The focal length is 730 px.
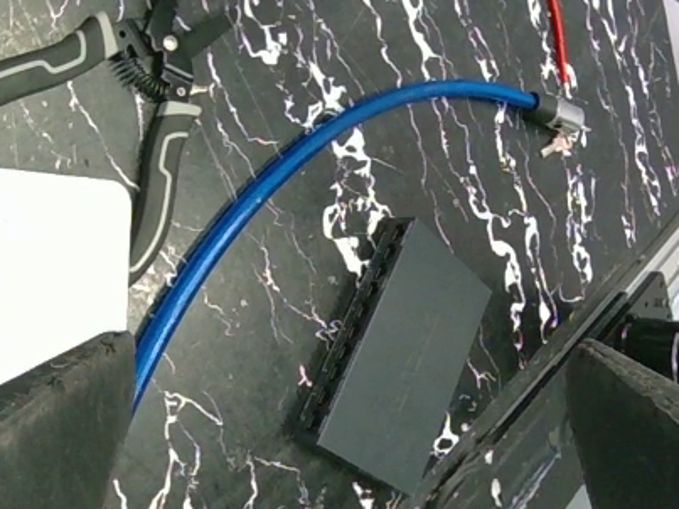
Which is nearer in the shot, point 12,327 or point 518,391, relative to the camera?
point 12,327

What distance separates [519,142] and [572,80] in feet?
0.34

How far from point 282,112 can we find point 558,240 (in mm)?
316

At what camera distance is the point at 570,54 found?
0.65 meters

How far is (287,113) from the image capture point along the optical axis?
1.424ft

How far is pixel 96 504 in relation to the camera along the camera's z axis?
0.13m

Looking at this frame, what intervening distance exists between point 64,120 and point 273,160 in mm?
123

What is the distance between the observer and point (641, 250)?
2.462 feet

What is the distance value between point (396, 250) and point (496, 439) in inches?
8.55

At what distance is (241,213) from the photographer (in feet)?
1.32

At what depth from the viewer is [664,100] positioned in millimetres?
778

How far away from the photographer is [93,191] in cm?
33.3

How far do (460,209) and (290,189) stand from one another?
0.16 m

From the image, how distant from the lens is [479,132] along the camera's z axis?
0.56 m

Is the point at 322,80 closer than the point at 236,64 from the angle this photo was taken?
No

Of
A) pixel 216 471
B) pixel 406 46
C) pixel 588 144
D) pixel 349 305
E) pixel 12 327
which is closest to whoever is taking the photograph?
pixel 12 327

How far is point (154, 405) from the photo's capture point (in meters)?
0.38

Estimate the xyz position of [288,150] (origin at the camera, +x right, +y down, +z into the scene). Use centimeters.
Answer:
(-3.0, -6.1, 43.3)

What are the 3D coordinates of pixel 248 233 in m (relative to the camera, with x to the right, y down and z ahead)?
(-0.052, -0.012, 0.418)

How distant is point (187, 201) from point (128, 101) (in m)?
0.06

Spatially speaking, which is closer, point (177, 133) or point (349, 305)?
point (177, 133)

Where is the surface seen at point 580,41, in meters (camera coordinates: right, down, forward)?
(0.219, -0.194, 0.657)

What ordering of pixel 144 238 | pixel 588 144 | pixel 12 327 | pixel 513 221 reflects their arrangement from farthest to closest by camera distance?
pixel 588 144
pixel 513 221
pixel 144 238
pixel 12 327
